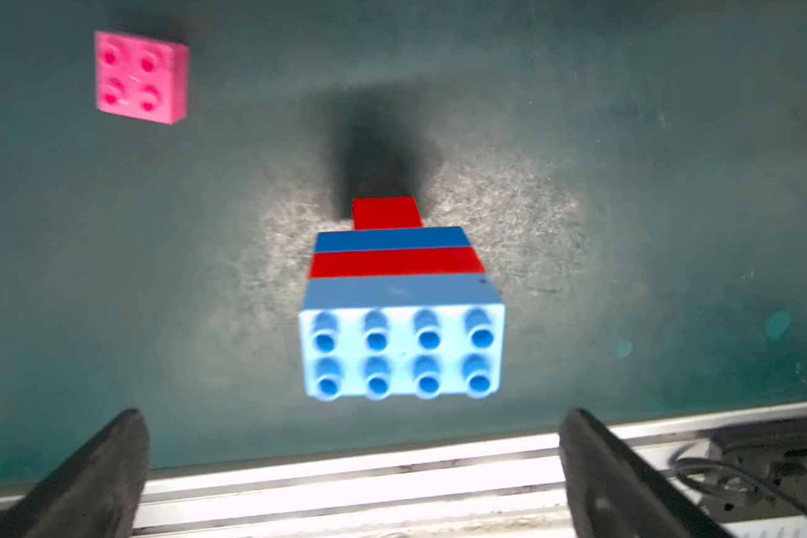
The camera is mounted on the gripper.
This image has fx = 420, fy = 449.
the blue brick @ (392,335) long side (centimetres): 6
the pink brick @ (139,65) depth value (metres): 0.18
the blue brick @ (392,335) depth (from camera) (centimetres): 13
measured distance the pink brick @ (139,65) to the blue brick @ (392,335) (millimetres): 152
